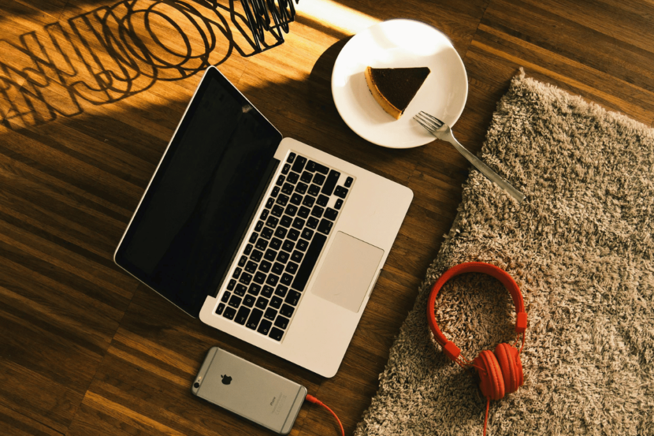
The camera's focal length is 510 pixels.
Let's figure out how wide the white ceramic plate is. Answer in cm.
20cm
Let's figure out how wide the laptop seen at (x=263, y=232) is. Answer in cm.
34cm
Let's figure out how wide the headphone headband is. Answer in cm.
14cm
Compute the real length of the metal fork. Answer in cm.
21cm
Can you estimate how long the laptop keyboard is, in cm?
27cm
